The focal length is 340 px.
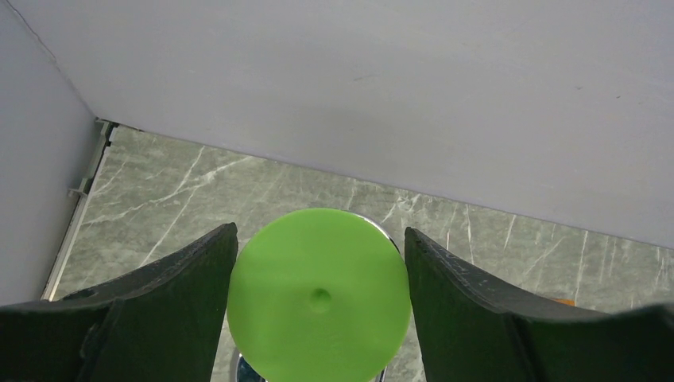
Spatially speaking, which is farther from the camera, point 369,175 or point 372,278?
point 369,175

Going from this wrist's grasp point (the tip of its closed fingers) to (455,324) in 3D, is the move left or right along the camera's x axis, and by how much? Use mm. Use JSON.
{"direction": "right", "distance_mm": 37}

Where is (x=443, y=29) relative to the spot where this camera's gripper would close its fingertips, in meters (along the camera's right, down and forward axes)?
(0.089, -0.142, 0.112)

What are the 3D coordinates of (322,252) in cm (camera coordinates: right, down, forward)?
(-0.5, 2.3, 13.2)

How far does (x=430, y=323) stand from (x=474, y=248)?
18.82 inches

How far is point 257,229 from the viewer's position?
0.47 m

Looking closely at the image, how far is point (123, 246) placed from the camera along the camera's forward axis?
429 mm

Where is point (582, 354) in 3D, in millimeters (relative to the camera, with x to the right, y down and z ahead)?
(34, 22, 47)

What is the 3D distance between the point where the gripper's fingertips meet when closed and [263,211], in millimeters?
347

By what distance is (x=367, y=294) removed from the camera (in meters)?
0.13

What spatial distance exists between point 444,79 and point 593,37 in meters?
0.11

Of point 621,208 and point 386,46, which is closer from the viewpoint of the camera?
point 386,46

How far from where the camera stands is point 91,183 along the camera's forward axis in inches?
17.93

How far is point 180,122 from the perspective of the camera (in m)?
0.45

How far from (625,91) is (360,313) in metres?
0.32

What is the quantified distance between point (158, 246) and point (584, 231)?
692 millimetres

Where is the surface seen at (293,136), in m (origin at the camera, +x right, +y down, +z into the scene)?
(-0.055, -0.073, 0.444)

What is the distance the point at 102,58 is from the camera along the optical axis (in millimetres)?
355

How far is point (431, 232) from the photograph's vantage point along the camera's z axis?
1.753ft

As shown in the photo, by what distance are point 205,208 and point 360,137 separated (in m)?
0.23

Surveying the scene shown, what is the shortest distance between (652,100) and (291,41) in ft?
1.05

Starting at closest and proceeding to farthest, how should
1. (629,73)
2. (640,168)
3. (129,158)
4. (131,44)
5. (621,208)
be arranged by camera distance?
1. (629,73)
2. (131,44)
3. (640,168)
4. (129,158)
5. (621,208)

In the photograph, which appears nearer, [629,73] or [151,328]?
[151,328]

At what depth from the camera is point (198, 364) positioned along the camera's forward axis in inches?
4.17

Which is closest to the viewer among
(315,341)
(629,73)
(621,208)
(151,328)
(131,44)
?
(151,328)

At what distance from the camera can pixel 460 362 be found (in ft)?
0.28

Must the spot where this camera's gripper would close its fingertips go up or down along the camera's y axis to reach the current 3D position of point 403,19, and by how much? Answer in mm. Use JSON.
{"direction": "up", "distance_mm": 148}
